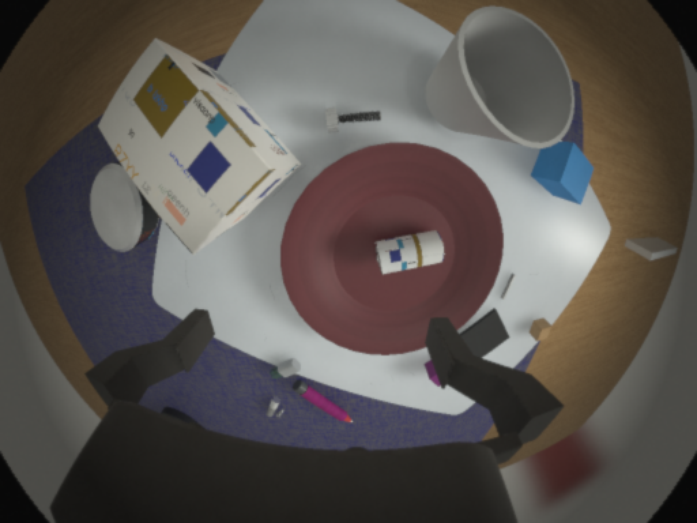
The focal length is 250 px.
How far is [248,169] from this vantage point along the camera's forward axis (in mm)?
99

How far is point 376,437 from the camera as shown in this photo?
1.133 ft

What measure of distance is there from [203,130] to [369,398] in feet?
1.083

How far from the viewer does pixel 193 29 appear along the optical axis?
0.528 m

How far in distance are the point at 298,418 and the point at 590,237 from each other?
0.479 m

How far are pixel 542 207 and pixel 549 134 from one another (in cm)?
13.0

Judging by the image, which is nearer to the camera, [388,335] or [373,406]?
[388,335]

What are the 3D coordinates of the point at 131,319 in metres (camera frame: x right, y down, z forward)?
(-0.296, 0.079, 0.238)

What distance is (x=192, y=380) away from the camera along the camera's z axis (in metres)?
0.282

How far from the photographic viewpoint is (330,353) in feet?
0.835

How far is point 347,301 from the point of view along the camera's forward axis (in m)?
0.220

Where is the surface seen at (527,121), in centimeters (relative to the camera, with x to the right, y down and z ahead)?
(11.8, -9.2, 11.4)

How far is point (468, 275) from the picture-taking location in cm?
20.8

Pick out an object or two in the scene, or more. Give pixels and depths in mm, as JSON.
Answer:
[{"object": "can", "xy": [120, 209], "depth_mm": 147}, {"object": "plug", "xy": [286, 368], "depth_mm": 246}, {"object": "plate", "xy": [380, 210], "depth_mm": 190}, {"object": "battery", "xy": [409, 251], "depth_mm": 178}, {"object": "box", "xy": [192, 145], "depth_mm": 92}, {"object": "cup", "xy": [503, 81], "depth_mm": 123}]

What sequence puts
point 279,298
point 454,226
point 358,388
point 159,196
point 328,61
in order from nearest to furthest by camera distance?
point 159,196, point 328,61, point 454,226, point 279,298, point 358,388

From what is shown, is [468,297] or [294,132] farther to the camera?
[468,297]

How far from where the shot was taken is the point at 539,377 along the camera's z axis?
1.414 metres

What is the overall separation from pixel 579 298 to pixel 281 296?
1.828 metres
